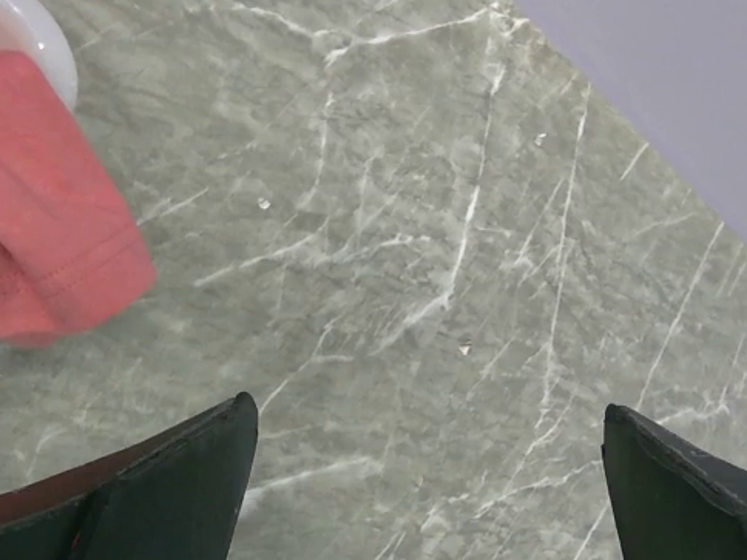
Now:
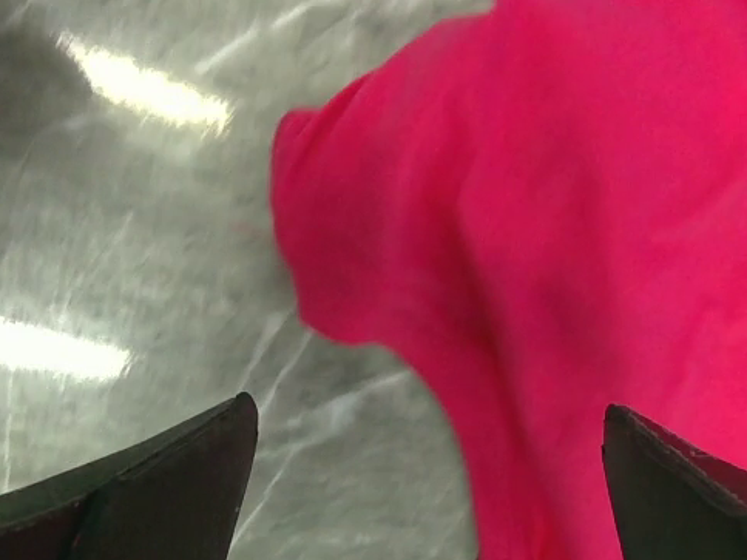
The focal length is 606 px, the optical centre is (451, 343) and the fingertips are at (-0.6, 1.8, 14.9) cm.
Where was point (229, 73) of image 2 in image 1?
[212, 288]
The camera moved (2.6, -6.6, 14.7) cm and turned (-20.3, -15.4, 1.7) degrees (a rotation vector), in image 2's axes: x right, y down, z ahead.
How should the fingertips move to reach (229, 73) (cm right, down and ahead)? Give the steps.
In image 1: (212, 288)
Lens distortion: small
Without the rotation = (212, 288) rotated by (20.3, 15.4, -1.7) degrees = (369, 71)
Disparity in x = 369 − 229 = 140 px
Pixels from centre = 369 − 451 = -82 px
Depth = (focal length × move right − pixels from centre × move ahead) ÷ disparity = (606 × 2.6 − (-82) × 14.7) ÷ 140 = (1575.6 − (-1205.4)) ÷ 140 = 2781 ÷ 140 = 19.9 cm
Right of the camera ≈ -7.4 cm
Down from the camera ≈ -9.0 cm
Offset = (right, down, depth) − fingertips = (-7.4, -9.0, 19.9) − (-0.6, 1.8, 14.9) = (-6.8, -10.8, 5.0) cm
Between the fingers? no
